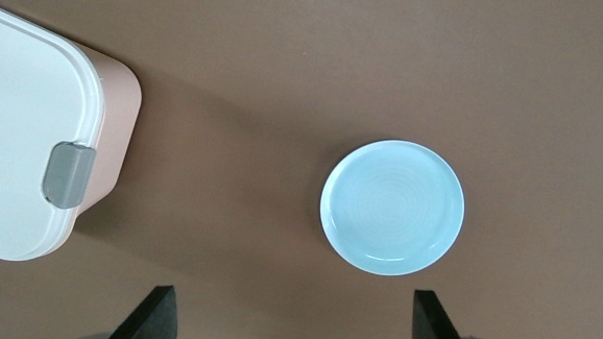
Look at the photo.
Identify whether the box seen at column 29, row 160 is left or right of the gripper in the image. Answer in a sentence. In this image, the box seen at column 29, row 160 sits on the gripper's left.
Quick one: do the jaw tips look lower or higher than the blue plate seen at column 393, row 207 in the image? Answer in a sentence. In the image, the jaw tips appear lower than the blue plate seen at column 393, row 207.
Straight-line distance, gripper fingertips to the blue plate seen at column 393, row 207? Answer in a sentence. The straight-line distance between the gripper tips and the blue plate seen at column 393, row 207 is 387 millimeters.
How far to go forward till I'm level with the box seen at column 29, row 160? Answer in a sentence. The fingertips would draw level with the box seen at column 29, row 160 after a forward move of 226 millimeters.
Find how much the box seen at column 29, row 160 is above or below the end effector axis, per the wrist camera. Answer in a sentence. On the wrist cam picture, the box seen at column 29, row 160 is away from where the fingers aim, vertically, by 26 millimeters up.
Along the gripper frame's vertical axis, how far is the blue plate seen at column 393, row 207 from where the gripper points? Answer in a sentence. The gripper's vertical error to the blue plate seen at column 393, row 207, expressed in its own frame, is 57 millimeters down.
